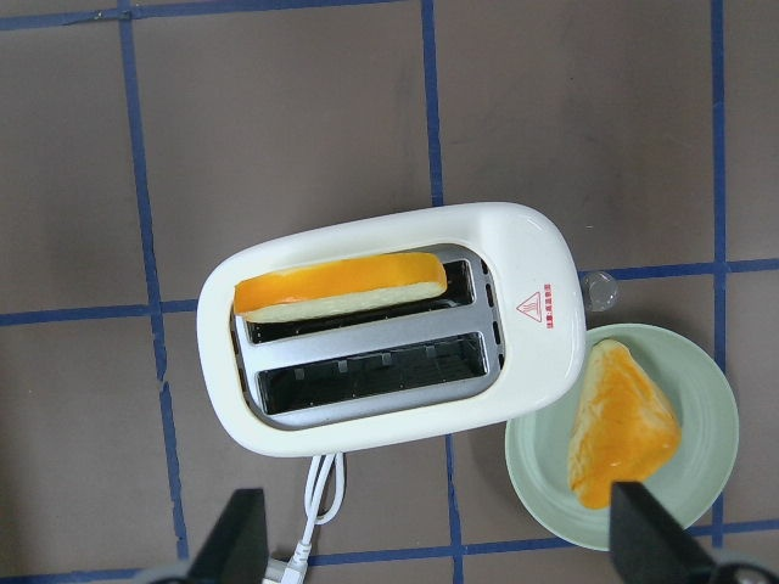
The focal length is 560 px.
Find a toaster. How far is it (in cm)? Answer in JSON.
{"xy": [477, 355], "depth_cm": 33.1}
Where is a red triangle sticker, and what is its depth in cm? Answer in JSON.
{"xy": [531, 307], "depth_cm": 31.8}
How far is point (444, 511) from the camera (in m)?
0.504
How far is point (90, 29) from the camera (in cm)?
45.1
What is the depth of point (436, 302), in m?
0.331
